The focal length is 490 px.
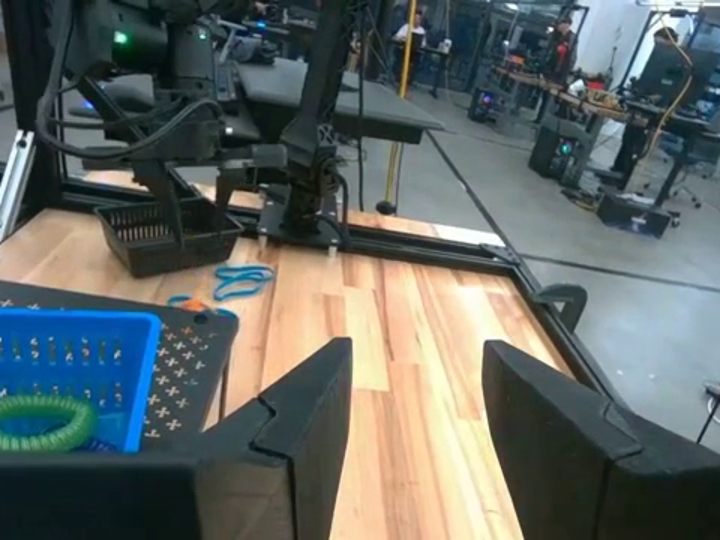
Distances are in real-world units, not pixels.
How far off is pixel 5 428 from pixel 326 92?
56.1 cm

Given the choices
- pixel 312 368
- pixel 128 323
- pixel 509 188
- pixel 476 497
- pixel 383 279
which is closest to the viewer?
pixel 312 368

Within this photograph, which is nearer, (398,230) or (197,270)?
(197,270)

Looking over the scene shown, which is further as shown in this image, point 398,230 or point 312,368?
point 398,230

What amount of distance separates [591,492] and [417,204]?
357.6cm

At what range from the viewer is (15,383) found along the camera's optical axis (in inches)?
9.41

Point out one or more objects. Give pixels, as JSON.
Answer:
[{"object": "black bin", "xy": [152, 233]}]

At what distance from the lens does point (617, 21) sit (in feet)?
15.64

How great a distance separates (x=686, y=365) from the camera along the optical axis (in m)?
2.38

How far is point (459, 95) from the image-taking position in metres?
5.88

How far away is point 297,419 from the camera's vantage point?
2.65 inches

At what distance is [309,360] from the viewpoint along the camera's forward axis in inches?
3.56

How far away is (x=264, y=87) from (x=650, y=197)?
14.864ft

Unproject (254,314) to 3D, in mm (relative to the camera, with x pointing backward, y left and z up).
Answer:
(-594, 127, -54)

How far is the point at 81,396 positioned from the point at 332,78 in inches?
21.03

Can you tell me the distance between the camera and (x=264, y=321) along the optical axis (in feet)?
1.92

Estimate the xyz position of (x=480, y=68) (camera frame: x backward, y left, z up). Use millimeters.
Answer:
(-5643, -1419, 2362)

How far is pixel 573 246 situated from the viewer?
3.54m
